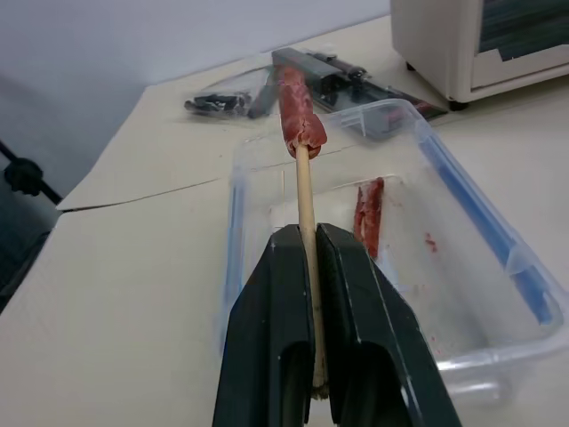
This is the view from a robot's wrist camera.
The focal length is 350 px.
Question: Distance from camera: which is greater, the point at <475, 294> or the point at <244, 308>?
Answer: the point at <475, 294>

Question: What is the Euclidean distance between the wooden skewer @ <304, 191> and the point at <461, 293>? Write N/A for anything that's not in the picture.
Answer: 14.2 centimetres

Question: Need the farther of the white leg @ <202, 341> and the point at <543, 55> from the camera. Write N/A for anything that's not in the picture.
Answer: N/A

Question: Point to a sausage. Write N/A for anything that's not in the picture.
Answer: <299, 112>

